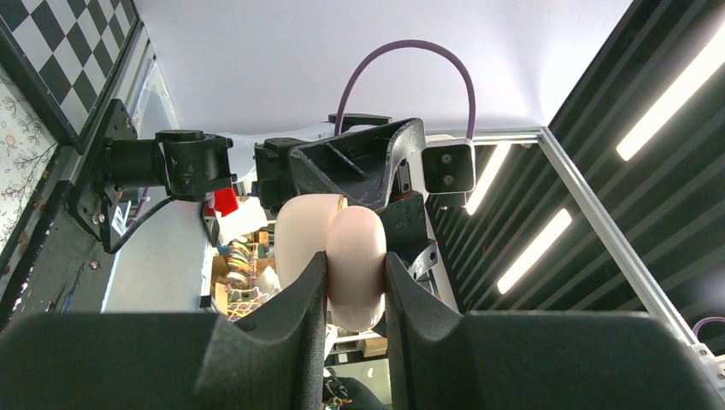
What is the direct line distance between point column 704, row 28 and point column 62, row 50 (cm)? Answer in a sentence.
The distance separating point column 704, row 28 and point column 62, row 50 is roughly 252.9 centimetres.
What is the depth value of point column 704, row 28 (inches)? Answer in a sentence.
The camera is separated from point column 704, row 28 by 70.2 inches.
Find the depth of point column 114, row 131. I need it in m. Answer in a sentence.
Point column 114, row 131 lies at roughly 0.482 metres from the camera.
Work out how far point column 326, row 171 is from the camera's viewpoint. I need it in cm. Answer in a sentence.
Point column 326, row 171 appears at a camera distance of 22.7 centimetres.
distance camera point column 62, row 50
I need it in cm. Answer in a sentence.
The depth of point column 62, row 50 is 36.9 centimetres.
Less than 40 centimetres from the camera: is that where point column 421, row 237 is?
Yes.
